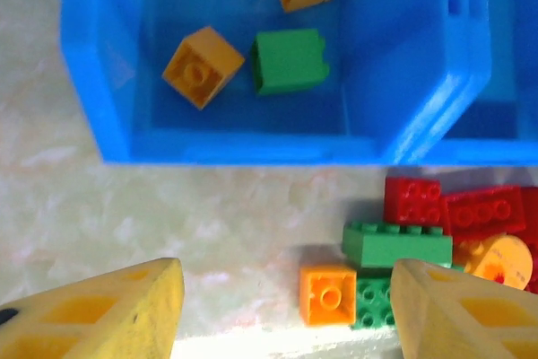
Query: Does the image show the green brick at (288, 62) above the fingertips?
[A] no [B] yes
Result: B
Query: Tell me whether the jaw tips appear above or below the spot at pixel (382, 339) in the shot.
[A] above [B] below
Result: A
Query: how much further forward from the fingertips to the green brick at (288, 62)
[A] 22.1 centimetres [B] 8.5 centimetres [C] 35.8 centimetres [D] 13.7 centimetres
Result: D
